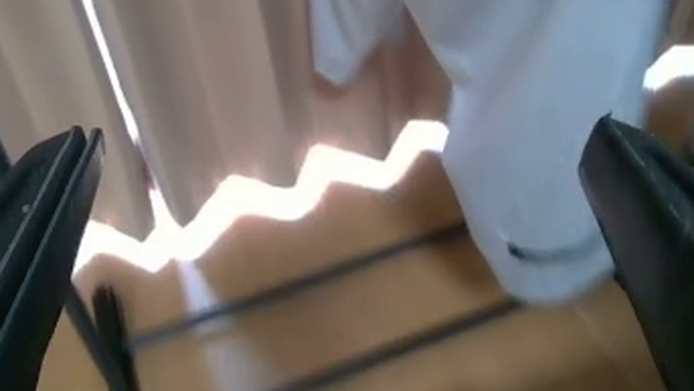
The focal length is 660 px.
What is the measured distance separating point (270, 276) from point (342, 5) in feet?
1.466

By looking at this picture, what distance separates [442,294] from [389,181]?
23.8 centimetres

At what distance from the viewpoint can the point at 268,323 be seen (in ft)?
3.277

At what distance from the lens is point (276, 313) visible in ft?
3.321

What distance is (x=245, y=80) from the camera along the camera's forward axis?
0.938m

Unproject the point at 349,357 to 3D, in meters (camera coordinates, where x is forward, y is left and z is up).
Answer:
(0.968, 0.000, -0.233)

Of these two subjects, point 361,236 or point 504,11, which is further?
point 361,236

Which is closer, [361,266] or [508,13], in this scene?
[508,13]

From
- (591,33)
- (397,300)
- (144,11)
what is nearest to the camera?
(591,33)

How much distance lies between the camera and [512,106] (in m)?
0.621

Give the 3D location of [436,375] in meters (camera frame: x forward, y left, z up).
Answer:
(0.957, -0.122, -0.254)

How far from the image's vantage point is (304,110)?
101.7cm

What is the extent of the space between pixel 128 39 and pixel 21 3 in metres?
0.131

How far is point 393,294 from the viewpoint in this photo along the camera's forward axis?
1031mm

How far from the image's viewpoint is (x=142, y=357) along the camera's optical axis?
38.04 inches

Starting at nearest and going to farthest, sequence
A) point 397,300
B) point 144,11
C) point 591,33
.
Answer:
point 591,33 → point 144,11 → point 397,300

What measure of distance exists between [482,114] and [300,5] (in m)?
0.344

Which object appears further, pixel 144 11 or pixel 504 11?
pixel 144 11

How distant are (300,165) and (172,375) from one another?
15.20 inches

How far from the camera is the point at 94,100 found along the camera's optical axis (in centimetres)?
86.3

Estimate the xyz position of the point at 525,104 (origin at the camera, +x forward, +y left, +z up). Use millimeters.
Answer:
(610, -158, 83)

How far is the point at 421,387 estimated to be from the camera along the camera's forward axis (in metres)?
0.943

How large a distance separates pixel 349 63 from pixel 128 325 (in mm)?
518
